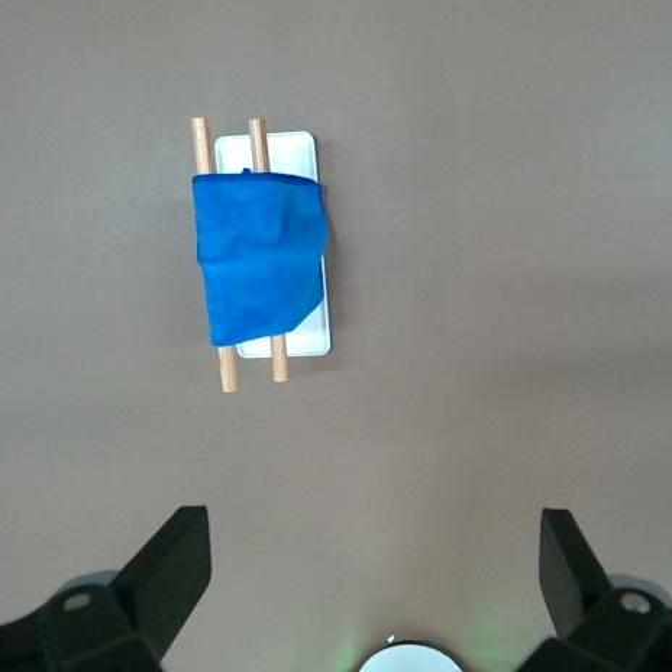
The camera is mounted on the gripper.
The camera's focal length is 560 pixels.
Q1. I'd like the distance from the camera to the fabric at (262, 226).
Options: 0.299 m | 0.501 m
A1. 0.501 m

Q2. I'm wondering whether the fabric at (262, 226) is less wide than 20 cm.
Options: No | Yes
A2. Yes

